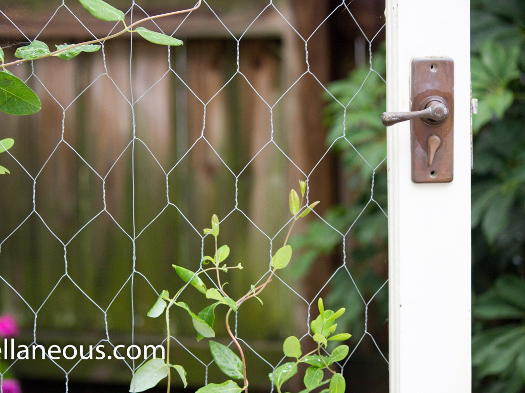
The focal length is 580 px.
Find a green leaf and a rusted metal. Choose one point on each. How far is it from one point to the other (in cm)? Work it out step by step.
Green leaf: pixel (8, 93), depth ≈ 42.8 cm
Rusted metal: pixel (426, 127), depth ≈ 44.3 cm
Gap across the image ≈ 31.4 cm
Depth gap = 44.3 - 42.8 = 1.5 cm
Total distance = √(gap across the image² + depth gap²) = √(31.4² + 1.5²) = 31.4 cm
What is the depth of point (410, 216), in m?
0.453
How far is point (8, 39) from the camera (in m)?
0.502
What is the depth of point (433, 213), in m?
0.452
